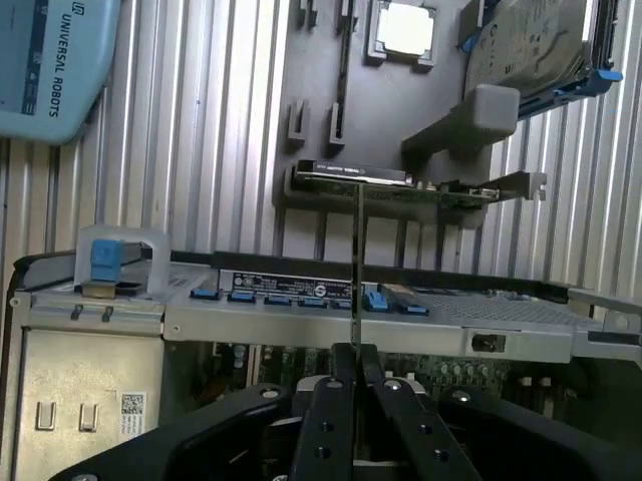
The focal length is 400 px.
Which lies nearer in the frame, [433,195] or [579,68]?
[579,68]

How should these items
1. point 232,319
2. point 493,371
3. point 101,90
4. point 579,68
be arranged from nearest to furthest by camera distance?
point 232,319, point 579,68, point 101,90, point 493,371

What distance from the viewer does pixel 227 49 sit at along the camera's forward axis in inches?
13.99

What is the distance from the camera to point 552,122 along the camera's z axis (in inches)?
15.83

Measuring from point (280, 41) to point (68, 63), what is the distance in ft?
0.572

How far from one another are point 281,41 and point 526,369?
0.391 metres

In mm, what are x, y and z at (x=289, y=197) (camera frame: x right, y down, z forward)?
(-26, -41, 339)

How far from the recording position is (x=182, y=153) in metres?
0.352

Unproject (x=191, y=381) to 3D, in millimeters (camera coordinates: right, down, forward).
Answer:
(-97, 102, 294)

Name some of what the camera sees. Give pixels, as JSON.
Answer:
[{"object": "ram", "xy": [358, 261]}]

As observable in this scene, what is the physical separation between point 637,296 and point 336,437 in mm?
479

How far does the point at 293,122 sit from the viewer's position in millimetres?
345

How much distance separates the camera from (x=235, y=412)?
9.3 cm

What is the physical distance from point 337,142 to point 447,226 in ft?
0.463

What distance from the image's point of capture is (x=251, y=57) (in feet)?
1.175

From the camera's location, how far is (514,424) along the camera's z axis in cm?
8.8

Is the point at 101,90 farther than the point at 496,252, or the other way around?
the point at 496,252

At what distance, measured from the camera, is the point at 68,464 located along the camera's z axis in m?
0.197
